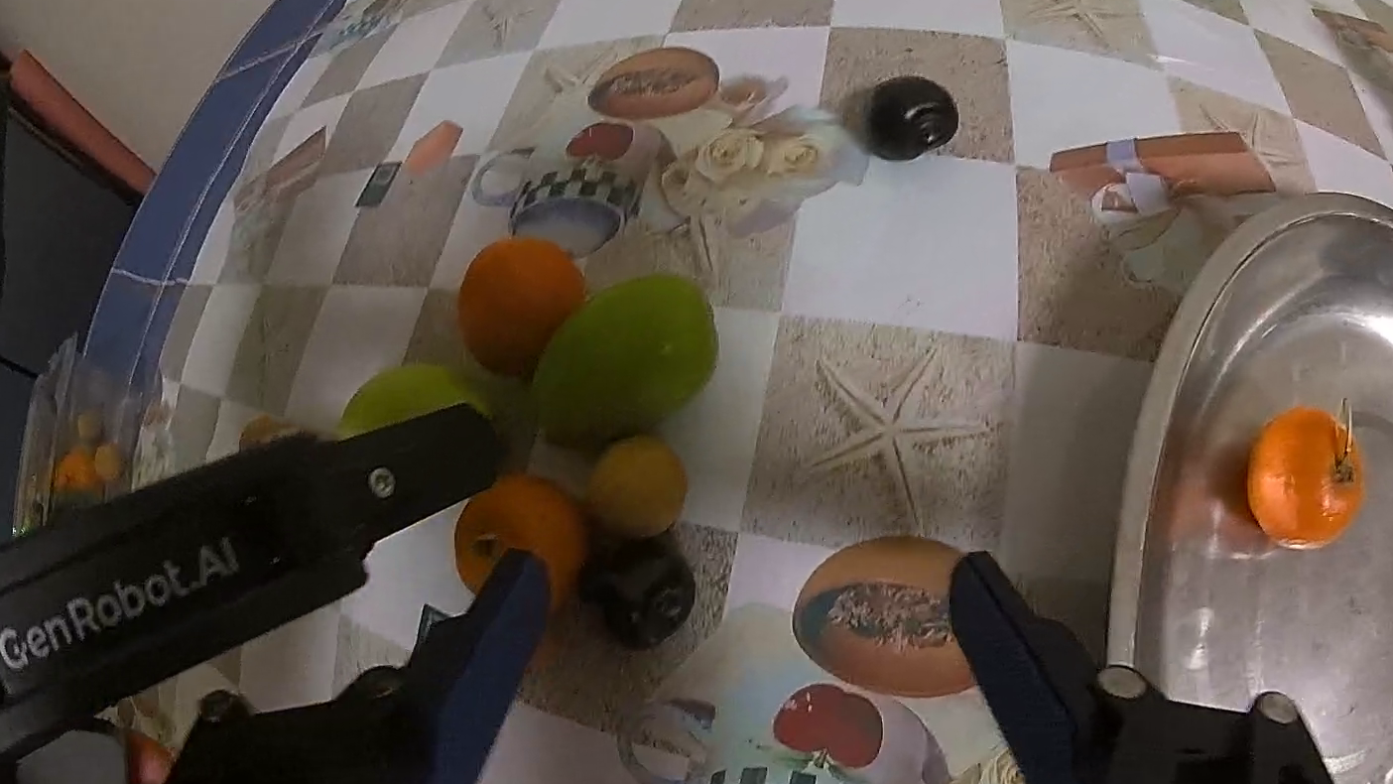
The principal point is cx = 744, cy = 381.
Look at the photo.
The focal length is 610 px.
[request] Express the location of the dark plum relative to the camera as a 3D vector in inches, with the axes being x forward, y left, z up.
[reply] (5.2, 0.9, -1.7)
